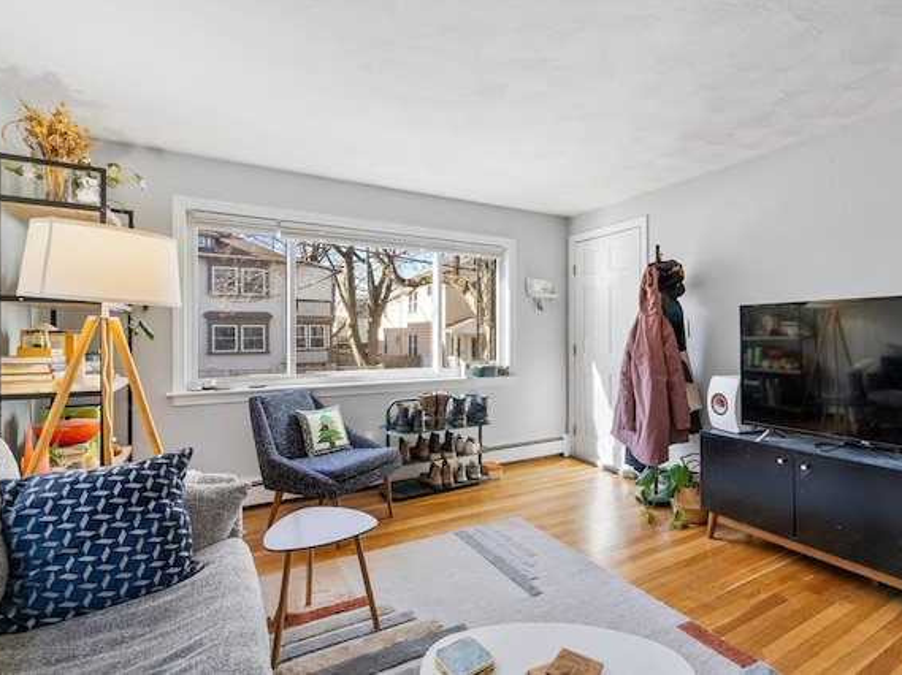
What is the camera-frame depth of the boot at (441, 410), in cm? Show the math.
Opposite edges: (443, 392), (437, 429)
Actual size across the line of sight ≈ 27.7 cm
Size in pixels = √((443 − 437)² + (429 − 392)²) = 37 px
Focal length ≈ 470 px
Depth = focal length × actual size ÷ size in pixels = 470 × 27.7 ÷ 37 = 351.9 cm
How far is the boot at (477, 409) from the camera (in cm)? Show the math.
Opposite edges: (477, 393), (477, 425)
Actual size across the line of sight ≈ 25.6 cm
Size in pixels = 425 − 393 = 32 px
Depth = focal length × actual size ÷ size in pixels = 470 × 25.6 ÷ 32 = 376.0 cm
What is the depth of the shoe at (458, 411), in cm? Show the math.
Opposite edges: (458, 394), (456, 427)
Actual size across the line of sight ≈ 25.3 cm
Size in pixels = √((458 − 456)² + (427 − 394)²) = 33 px
Depth = focal length × actual size ÷ size in pixels = 470 × 25.3 ÷ 33 = 360.3 cm
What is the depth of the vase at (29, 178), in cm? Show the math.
Opposite edges: (29, 163), (29, 197)
Actual size across the line of sight ≈ 15.5 cm
Size in pixels = 197 − 163 = 34 px
Depth = focal length × actual size ÷ size in pixels = 470 × 15.5 ÷ 34 = 214.3 cm
